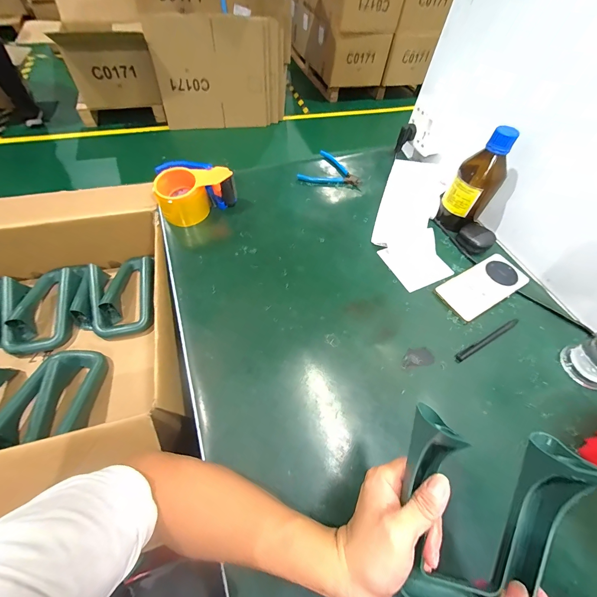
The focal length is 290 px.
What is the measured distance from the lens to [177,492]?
266 mm

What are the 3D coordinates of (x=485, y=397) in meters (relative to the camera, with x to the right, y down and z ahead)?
(0.264, 0.141, 0.404)

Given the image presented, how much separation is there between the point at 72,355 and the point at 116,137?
76.93 inches

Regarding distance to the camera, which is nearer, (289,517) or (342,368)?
(289,517)

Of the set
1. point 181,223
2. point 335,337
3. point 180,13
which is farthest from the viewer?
point 180,13

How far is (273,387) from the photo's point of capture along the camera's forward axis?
39.3 cm

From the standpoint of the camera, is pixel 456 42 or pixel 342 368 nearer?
pixel 342 368

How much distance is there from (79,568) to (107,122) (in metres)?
2.590

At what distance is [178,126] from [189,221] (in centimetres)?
197.7

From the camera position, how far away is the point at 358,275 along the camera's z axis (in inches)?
19.96

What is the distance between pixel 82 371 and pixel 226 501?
16.24 inches

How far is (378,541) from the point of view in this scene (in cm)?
21.6

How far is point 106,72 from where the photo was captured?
5.847ft

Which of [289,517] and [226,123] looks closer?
[289,517]

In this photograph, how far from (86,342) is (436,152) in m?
0.859

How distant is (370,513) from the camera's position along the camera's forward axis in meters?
0.232

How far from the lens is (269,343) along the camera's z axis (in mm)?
428

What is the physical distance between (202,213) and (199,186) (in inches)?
2.25

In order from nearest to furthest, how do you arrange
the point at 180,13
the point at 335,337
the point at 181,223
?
1. the point at 335,337
2. the point at 181,223
3. the point at 180,13

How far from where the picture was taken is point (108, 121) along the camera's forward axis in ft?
6.554

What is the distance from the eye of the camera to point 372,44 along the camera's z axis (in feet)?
7.081

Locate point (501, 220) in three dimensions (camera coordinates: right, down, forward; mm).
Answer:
(407, -156, 572)

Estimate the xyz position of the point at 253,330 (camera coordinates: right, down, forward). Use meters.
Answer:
(-0.069, 0.049, 0.436)
